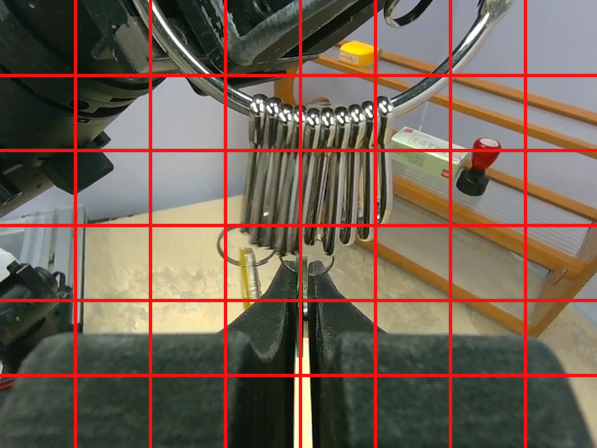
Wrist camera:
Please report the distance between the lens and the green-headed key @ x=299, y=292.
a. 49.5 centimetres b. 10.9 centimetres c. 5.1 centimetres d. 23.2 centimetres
b
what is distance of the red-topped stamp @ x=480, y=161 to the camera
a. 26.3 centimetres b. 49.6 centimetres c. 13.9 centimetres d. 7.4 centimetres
b
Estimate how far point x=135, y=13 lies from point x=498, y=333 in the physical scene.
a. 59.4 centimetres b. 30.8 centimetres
a
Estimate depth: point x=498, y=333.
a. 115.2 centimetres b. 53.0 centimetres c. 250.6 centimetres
b
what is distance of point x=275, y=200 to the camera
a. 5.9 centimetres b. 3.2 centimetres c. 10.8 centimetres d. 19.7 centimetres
c
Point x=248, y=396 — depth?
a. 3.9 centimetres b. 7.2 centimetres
a
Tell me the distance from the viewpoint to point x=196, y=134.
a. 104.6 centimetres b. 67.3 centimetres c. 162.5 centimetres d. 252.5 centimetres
b
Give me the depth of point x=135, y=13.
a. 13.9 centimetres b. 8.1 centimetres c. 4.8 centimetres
b
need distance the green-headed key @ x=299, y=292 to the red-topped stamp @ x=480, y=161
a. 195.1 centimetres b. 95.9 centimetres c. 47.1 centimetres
c
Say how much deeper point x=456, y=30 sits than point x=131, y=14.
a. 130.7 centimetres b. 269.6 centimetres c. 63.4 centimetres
c
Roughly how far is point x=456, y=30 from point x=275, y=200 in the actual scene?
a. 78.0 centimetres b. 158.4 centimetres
a
